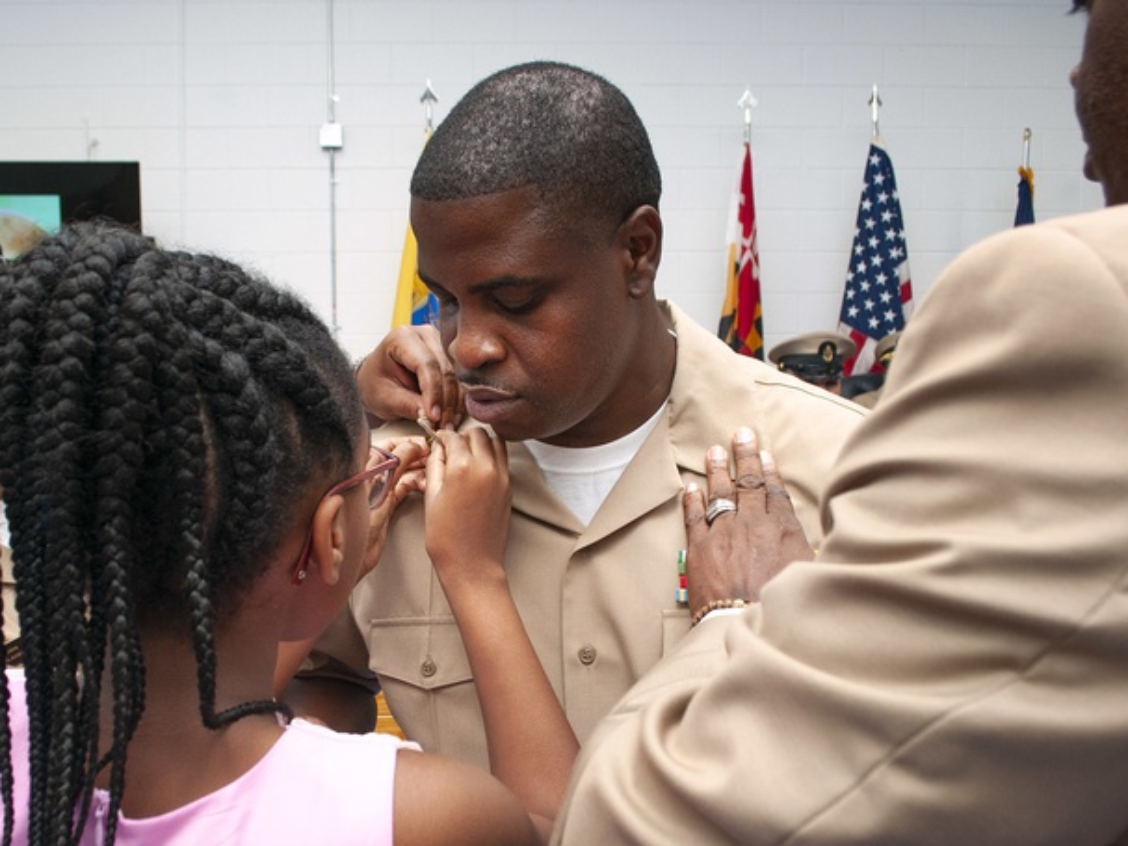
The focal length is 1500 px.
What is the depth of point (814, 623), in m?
0.66
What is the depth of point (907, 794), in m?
0.64
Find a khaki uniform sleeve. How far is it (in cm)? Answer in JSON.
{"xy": [913, 664], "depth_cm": 63.4}
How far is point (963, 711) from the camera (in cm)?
62.2
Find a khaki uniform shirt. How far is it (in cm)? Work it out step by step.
Position in the image: (582, 564)
Edge pixels: (385, 698), (820, 389)
Span in pixels = sqrt((820 - 385)^2 + (698 - 389)^2) = 534 px
Real span ≈ 40.5 cm
Depth = focal length * real span / span in pixels = 1500 * 40.5 / 534 = 113.8 cm
